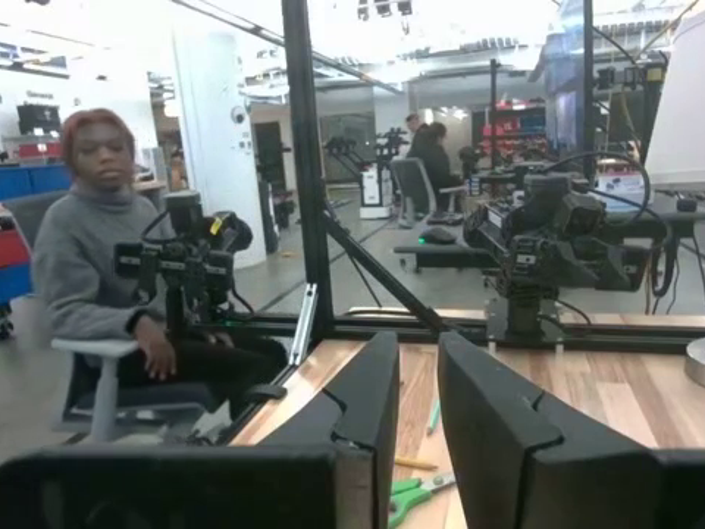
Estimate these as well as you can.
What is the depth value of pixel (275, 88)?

196.0 in.

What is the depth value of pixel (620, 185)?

48.0 in.

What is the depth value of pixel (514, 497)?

2.5 in.

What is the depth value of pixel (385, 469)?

2.9 in.

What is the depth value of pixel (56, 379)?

111.3 in.

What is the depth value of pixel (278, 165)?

211.3 in.

